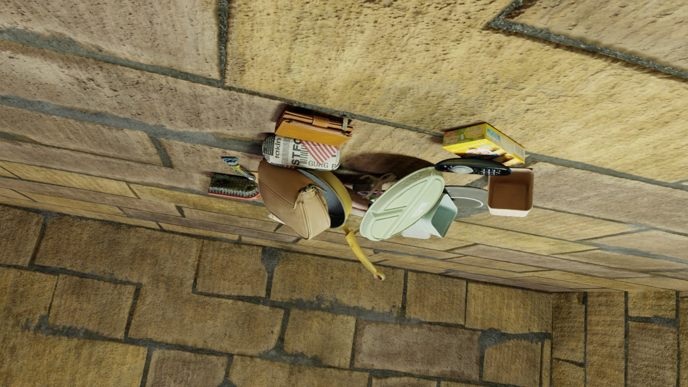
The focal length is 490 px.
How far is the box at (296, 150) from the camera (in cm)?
104.5
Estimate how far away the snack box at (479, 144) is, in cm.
88.5
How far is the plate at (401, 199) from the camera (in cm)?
110.8
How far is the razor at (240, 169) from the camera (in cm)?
128.4
